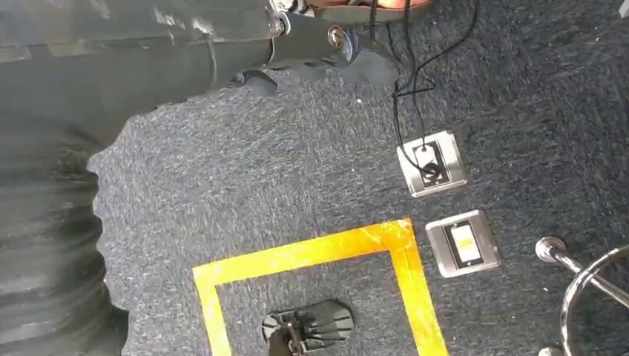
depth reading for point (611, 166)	55.2 centimetres
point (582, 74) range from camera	56.4 centimetres
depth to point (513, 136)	59.9 centimetres
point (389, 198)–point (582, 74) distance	41.1 centimetres
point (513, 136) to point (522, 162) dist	5.0 centimetres
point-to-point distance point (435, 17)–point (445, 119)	20.8 centimetres
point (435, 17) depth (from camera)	63.9 centimetres
